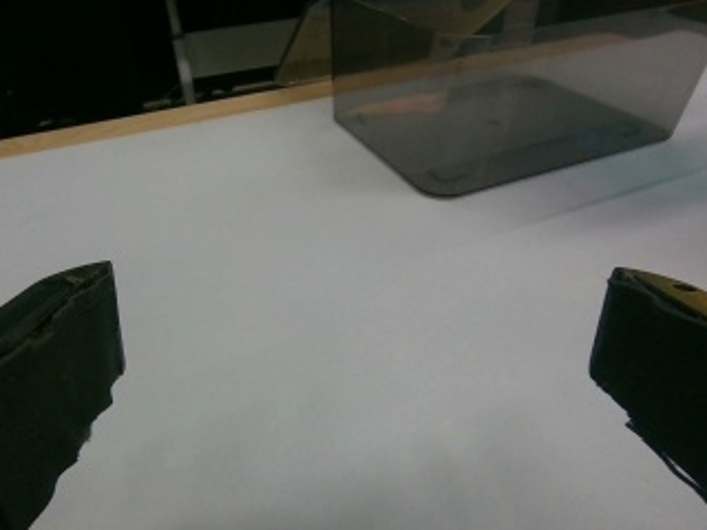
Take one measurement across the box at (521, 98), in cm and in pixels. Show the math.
Actual span ≈ 25.4 cm
Opposite edges: (334, 98), (688, 98)
Span in the image = 688 − 334 = 354 px
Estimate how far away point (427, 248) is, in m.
0.271
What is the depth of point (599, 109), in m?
0.311
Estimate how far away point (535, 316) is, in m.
0.227
